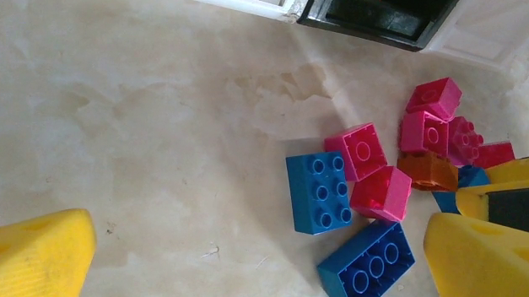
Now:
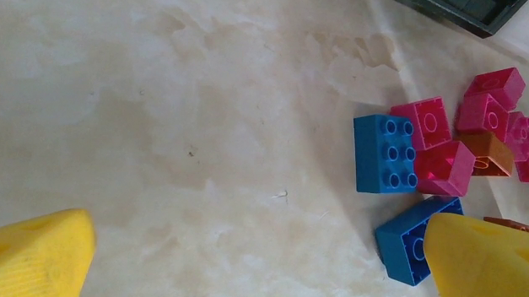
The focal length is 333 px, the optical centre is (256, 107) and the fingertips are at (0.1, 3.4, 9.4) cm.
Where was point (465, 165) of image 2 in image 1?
[400, 191]
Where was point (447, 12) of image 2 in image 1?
[372, 35]
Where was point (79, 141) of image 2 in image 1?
out of view
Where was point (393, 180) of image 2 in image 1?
[325, 220]
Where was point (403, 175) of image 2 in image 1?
[337, 211]
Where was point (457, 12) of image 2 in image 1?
[382, 34]
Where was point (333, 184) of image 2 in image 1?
[269, 228]
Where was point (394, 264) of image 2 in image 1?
out of view
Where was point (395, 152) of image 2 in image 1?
[325, 191]
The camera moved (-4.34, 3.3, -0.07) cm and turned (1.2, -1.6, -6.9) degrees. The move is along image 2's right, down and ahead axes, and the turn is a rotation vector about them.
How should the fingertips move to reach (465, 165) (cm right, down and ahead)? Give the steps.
Same point in image 1: (400, 191)
Lens distortion: small
Corrected for the turn = (400, 191) rotated by (-1.2, 1.6, 6.9) degrees = (400, 217)
Disparity in x = 400 − 465 = -65 px
Pixels from centre = 400 − 256 = 144 px
Depth = (focal length × move right − pixels from centre × move ahead) ÷ disparity = (333 × (-4.34) − 144 × (-0.07)) ÷ (-65) = (-1445.22 − (-10.08)) ÷ (-65) = -1435.14 ÷ (-65) = 22.1 cm
Right of the camera ≈ 14.0 cm
Down from the camera ≈ 3.9 cm
From the fingertips = (right, down, depth) − fingertips = (14.0, 3.9, 22.1) − (0.1, 3.4, 9.4) = (13.9, 0.5, 12.7) cm
Between the fingers? no
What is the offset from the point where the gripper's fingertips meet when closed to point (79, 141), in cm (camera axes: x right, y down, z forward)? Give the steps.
Same point in image 1: out of view, so can't triangulate
Estimated depth ≈ 14.3 cm
Right of the camera = (x − centre x) × depth ÷ focal length = (79 − 256) × 14.3 ÷ 333 = -7.6 cm
Down from the camera = (y − centre y) × depth ÷ focal length = (141 − 107) × 14.3 ÷ 333 = 1.5 cm
From the fingertips = (right, down, depth) − fingertips = (-7.6, 1.5, 14.3) − (0.1, 3.4, 9.4) = (-7.7, -1.9, 4.9) cm
Between the fingers? no
